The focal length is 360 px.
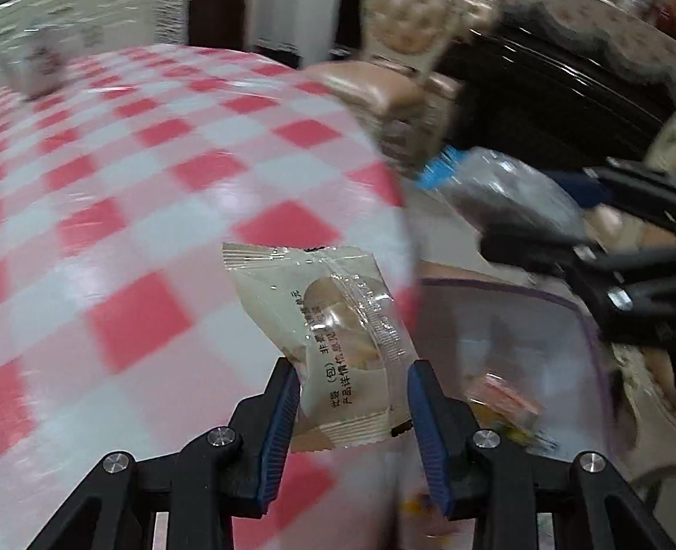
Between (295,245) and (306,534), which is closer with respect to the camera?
(306,534)

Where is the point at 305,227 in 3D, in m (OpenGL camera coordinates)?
(-0.023, 0.033, -0.253)

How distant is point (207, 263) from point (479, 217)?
0.163m

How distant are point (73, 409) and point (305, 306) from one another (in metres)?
0.144

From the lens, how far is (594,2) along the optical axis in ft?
3.137

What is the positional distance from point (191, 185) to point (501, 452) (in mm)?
284

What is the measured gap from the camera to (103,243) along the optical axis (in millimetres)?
223

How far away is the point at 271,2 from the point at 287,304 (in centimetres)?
361.9

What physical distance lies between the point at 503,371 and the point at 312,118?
0.402 metres

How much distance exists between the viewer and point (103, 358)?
16.6 cm

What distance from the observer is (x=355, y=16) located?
115.67 inches

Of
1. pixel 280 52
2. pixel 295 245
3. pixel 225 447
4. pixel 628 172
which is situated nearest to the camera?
pixel 225 447

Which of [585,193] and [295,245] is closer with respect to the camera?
[585,193]

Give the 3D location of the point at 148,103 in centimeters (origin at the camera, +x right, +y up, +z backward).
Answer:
(-25.5, 22.7, -40.1)

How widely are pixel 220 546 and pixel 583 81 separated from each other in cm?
182.6

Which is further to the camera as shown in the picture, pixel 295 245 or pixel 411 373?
pixel 295 245

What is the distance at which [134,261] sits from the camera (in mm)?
215

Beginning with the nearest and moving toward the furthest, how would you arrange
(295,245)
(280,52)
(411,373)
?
(411,373) < (295,245) < (280,52)

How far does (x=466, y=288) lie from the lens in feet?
1.406

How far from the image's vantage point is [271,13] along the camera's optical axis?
2716 millimetres

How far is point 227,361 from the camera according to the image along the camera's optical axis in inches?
7.00

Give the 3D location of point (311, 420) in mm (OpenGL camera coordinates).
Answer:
(-8, -45, -107)

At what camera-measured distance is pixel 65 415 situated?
14.0cm
